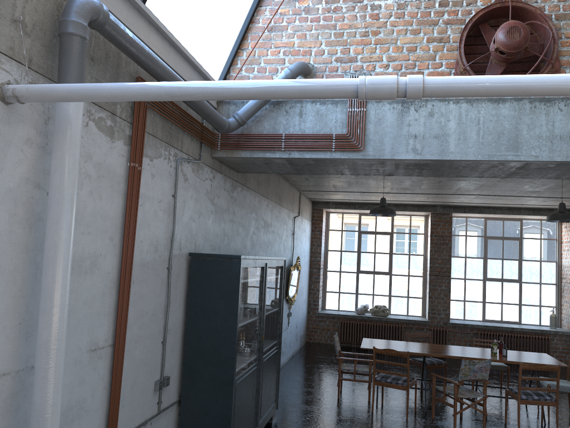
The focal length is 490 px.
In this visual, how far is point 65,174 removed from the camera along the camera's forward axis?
2796 mm

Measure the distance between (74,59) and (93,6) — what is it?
0.41 m

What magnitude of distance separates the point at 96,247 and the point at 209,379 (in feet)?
6.91

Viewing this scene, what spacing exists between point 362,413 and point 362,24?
18.1 ft

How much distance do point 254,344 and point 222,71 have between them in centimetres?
325

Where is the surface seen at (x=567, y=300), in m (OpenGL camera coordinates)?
(7.24, -2.22, -12.65)

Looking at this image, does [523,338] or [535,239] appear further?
[535,239]

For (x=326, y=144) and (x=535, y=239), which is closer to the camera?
(x=326, y=144)

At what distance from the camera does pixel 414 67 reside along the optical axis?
18.1 ft

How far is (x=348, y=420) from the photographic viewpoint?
714 centimetres

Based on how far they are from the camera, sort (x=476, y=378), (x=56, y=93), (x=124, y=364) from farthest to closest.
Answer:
(x=476, y=378), (x=124, y=364), (x=56, y=93)

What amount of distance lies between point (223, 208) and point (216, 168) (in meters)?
0.58

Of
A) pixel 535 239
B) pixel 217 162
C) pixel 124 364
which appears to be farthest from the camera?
pixel 535 239

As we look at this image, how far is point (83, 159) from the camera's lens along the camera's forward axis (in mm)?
3363

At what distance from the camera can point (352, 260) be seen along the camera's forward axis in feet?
47.1

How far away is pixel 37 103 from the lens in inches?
115

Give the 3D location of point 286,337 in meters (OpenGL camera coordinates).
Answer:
(0.03, -2.69, -10.76)

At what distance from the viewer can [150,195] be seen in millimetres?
4343

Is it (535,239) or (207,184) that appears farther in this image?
(535,239)

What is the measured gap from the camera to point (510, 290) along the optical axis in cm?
1346

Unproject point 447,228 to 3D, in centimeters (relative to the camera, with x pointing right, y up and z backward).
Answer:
(435, -39, -1319)

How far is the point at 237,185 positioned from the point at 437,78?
15.9 feet

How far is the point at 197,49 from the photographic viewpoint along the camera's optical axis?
5168 mm
